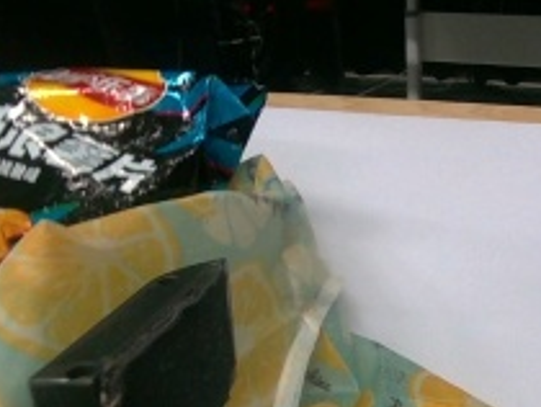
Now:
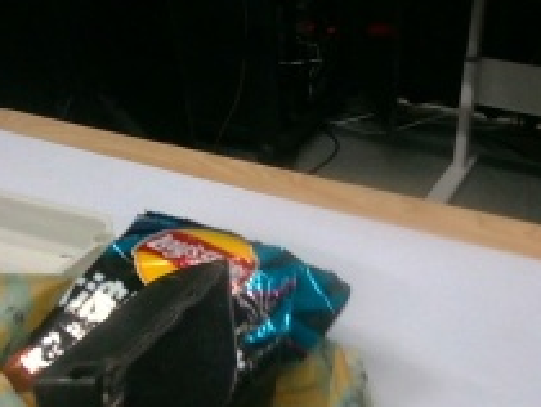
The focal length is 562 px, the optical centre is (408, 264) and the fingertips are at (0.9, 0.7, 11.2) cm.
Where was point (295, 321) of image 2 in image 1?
[212, 136]
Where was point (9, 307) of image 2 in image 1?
out of view
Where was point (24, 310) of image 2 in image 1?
out of view
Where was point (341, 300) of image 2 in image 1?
[259, 104]
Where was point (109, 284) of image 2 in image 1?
out of view
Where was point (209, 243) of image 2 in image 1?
[112, 72]
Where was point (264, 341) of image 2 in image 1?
[176, 151]
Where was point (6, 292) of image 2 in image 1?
out of view
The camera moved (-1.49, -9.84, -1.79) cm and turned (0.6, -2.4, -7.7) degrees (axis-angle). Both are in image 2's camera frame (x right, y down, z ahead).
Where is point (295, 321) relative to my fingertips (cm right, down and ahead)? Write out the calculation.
Match in image 1: (212, 136)
Lens distortion: small
Without the rotation = (212, 136) rotated by (-0.6, 2.4, 7.7) degrees = (257, 121)
Shift in y = 121 - 321 = -200 px
Pixels from centre = 121 - 264 = -143 px
Depth = (focal length * move down - pixels from centre * move ahead) / shift = (562 * (-9.84) - (-143) * (-1.79)) / (-200) = (-5530.08 - 255.97) / (-200) = -5786.05 / (-200) = 28.9 cm
Right of the camera = (x - centre x) * depth / focal length = (295 - 408) * 28.9 / 562 = -5.8 cm
Down from the camera = (y - centre y) * depth / focal length = (321 - 264) * 28.9 / 562 = 2.9 cm
From the fingertips = (right, down, depth) - fingertips = (-5.8, 2.9, 28.9) - (0.9, 0.7, 11.2) = (-6.7, 2.2, 17.7) cm
Between the fingers? no
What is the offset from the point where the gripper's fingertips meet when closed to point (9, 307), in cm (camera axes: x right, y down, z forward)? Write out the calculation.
Match in image 1: out of view, so can't triangulate
Estimated depth ≈ 27.1 cm
Right of the camera ≈ -19.5 cm
Down from the camera ≈ 2.1 cm
From the fingertips = (right, down, depth) - fingertips = (-19.5, 2.1, 27.1) - (0.9, 0.7, 11.2) = (-20.4, 1.4, 15.9) cm
Between the fingers? no
